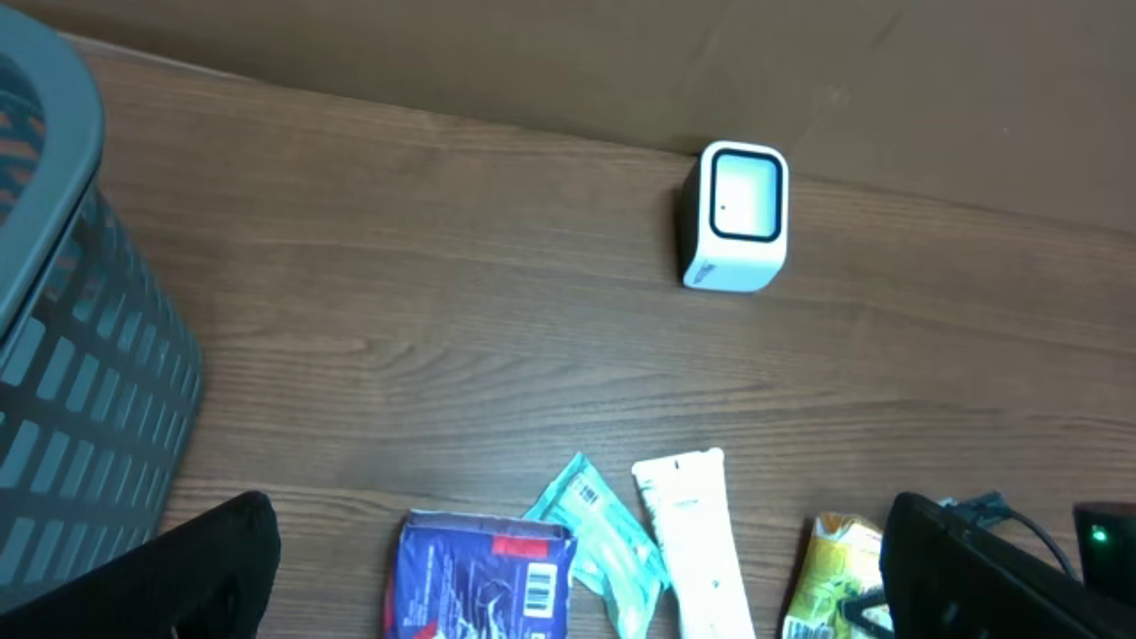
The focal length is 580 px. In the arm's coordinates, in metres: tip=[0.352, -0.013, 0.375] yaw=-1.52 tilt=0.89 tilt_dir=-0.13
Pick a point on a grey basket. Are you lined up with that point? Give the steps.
Grey basket: pixel (100, 352)
Where the gripper would land if lowered straight down: (460, 558)
Error right in the picture: about -0.188 m
Error up in the picture: about 0.088 m
Picture right, in the arm's axes = (cos(yaw), sin(yaw)) = (cos(-1.52), sin(-1.52)) = (0.051, -0.999)
Picture up, in the arm's axes = (-sin(yaw), cos(yaw)) = (0.999, 0.051)
Move = error right * picture right + error up * picture up = -0.188 * (0.051, -0.999) + 0.088 * (0.999, 0.051) = (0.078, 0.192) m
New position = tip + move = (0.352, -0.013) + (0.078, 0.192) = (0.430, 0.179) m
Length of the move = sqrt(0.078^2 + 0.192^2) = 0.207 m
Lined up (within 0.02 m)? 0.207 >= 0.02, so no
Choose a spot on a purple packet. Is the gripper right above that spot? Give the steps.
Purple packet: pixel (480, 584)
Where the gripper would land if lowered straight down: (460, 558)
Error right in the picture: about 0.014 m
Error up in the picture: about -0.016 m
Picture right, in the arm's axes = (cos(yaw), sin(yaw)) = (cos(-1.52), sin(-1.52)) = (0.051, -0.999)
Picture up, in the arm's axes = (-sin(yaw), cos(yaw)) = (0.999, 0.051)
Move = error right * picture right + error up * picture up = 0.014 * (0.051, -0.999) + (-0.016) * (0.999, 0.051) = (-0.015, -0.015) m
New position = tip + move = (0.352, -0.013) + (-0.015, -0.015) = (0.337, -0.028) m
Length of the move = sqrt((-0.015)^2 + (-0.015)^2) = 0.021 m
Lined up (within 0.02 m)? 0.021 >= 0.02, so no
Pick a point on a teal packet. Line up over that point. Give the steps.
Teal packet: pixel (616, 567)
Where the gripper would land if lowered straight down: (460, 558)
Error right in the picture: about 0.118 m
Error up in the picture: about -0.004 m
Picture right, in the arm's axes = (cos(yaw), sin(yaw)) = (cos(-1.52), sin(-1.52)) = (0.051, -0.999)
Picture up, in the arm's axes = (-sin(yaw), cos(yaw)) = (0.999, 0.051)
Move = error right * picture right + error up * picture up = 0.118 * (0.051, -0.999) + (-0.004) * (0.999, 0.051) = (0.002, -0.118) m
New position = tip + move = (0.352, -0.013) + (0.002, -0.118) = (0.354, -0.131) m
Length of the move = sqrt(0.002^2 + (-0.118)^2) = 0.118 m
Lined up to begin with (within 0.02 m)? 0.118 >= 0.02, so no
